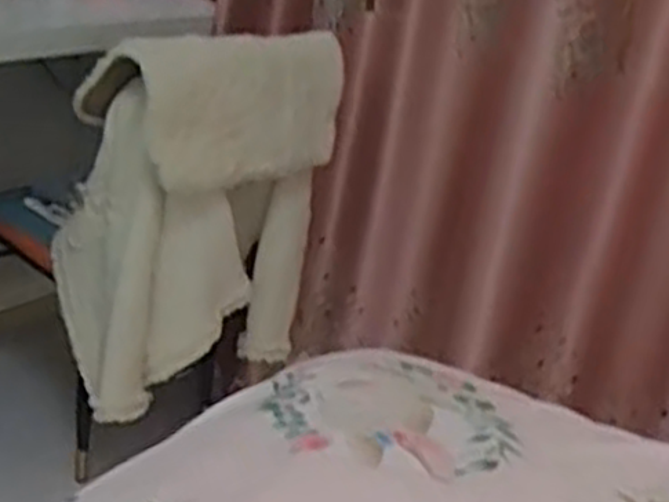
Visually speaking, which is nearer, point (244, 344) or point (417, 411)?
point (417, 411)

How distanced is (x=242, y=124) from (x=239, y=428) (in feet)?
1.84

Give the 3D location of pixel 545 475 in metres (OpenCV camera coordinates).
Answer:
(0.212, 0.228, 1.103)

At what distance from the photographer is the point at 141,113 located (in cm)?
146.2

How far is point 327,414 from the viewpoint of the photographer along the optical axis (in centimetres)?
111.9

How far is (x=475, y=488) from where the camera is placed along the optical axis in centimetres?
105.4

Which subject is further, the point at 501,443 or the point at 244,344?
the point at 244,344

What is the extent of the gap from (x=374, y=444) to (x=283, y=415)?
0.336 ft

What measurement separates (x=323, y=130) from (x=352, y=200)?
350 millimetres

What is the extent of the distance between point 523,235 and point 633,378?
29.6 centimetres

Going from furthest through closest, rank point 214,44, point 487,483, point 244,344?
point 244,344 → point 214,44 → point 487,483

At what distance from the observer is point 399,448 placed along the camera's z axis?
107.8 cm

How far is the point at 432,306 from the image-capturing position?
6.222ft

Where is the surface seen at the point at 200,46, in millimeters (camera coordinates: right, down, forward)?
(-192, -295, 1473)

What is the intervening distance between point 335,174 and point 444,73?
0.30 metres

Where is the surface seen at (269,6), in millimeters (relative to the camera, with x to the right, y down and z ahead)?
(-118, -445, 1874)

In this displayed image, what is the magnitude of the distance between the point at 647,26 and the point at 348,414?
0.84 metres

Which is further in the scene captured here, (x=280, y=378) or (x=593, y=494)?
(x=280, y=378)

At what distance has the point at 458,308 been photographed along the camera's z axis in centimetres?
189.6

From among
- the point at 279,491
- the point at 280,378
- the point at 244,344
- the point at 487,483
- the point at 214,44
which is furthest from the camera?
the point at 244,344

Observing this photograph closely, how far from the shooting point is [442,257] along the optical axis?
1915 mm

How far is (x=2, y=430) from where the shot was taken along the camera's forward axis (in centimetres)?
184.7

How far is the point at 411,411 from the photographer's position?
1149 mm
